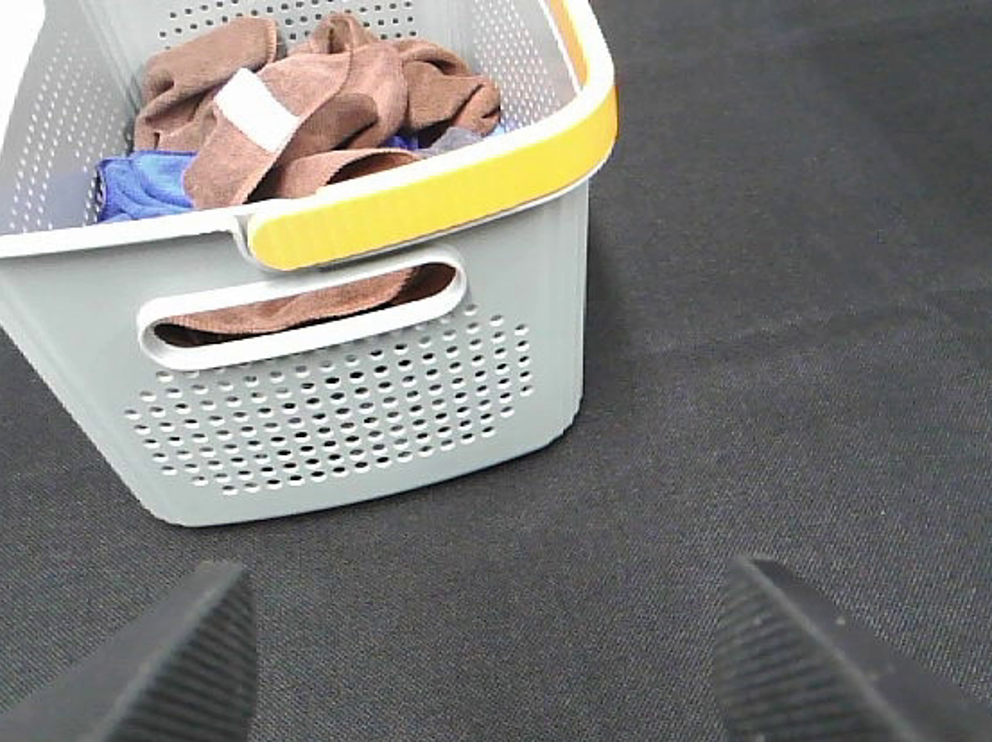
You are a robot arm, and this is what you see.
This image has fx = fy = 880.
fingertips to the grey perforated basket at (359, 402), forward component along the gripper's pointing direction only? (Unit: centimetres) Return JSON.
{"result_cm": 25.6}
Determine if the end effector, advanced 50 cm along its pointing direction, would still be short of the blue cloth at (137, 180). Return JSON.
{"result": false}
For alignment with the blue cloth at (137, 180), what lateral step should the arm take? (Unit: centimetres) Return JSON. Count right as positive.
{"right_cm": -18.6}
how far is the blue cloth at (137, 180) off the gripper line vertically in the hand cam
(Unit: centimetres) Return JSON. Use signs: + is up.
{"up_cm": 0.6}
